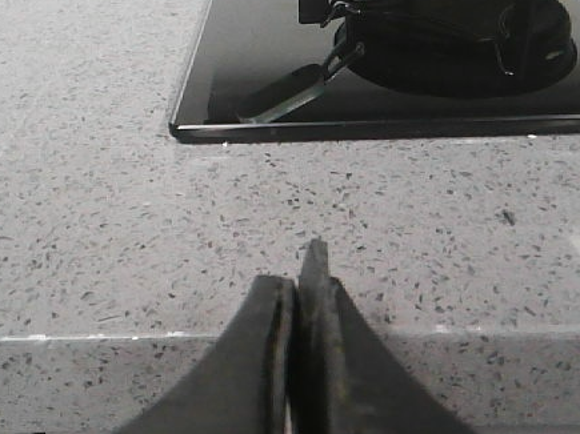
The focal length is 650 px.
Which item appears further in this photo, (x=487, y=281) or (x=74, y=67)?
(x=74, y=67)

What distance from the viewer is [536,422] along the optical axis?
0.567 ft

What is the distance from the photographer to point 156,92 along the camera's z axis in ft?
0.87

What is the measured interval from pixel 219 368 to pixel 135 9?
28.7cm

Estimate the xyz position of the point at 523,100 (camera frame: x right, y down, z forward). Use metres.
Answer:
(0.085, -0.043, 0.236)

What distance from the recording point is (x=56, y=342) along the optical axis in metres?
0.17

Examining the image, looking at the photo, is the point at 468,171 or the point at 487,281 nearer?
the point at 487,281

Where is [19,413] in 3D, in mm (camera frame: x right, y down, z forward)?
(-72, 52, 180)

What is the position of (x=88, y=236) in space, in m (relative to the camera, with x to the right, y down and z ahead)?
(-0.060, 0.006, 0.197)

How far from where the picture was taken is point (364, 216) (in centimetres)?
19.7

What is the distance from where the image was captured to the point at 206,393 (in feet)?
0.26

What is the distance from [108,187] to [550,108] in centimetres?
15.6

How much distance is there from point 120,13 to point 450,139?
193 millimetres

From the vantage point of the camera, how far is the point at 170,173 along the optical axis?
220 mm

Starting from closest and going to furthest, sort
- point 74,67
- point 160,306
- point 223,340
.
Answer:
point 223,340
point 160,306
point 74,67

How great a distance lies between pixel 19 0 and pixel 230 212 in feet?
0.75

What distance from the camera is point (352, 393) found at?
0.08 metres

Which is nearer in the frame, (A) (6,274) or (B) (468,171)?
(A) (6,274)

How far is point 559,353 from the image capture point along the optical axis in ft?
0.53

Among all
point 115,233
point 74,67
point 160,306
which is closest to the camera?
point 160,306

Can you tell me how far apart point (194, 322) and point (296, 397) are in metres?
0.06

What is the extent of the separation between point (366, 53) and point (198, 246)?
0.419 ft

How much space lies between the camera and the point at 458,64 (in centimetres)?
26.0
